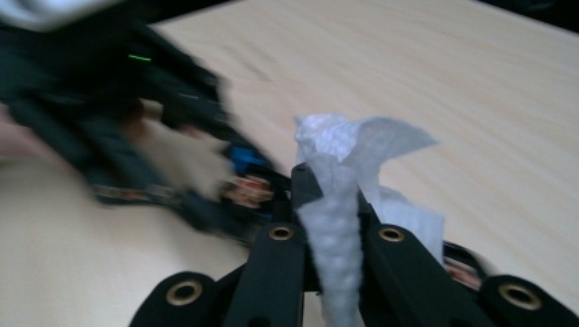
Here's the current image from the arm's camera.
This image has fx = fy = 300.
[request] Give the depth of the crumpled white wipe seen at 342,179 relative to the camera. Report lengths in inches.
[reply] Approx. 3.3 inches.
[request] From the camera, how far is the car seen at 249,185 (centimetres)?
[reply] Approx. 14.3 centimetres.
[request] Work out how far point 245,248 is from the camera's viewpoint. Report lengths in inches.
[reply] Approx. 7.3 inches.
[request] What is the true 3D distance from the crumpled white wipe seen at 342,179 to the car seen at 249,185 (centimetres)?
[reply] Approx. 6.7 centimetres.
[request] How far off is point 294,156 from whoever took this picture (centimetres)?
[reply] Approx. 23.5 centimetres.
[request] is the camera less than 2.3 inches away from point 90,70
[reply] Nope.
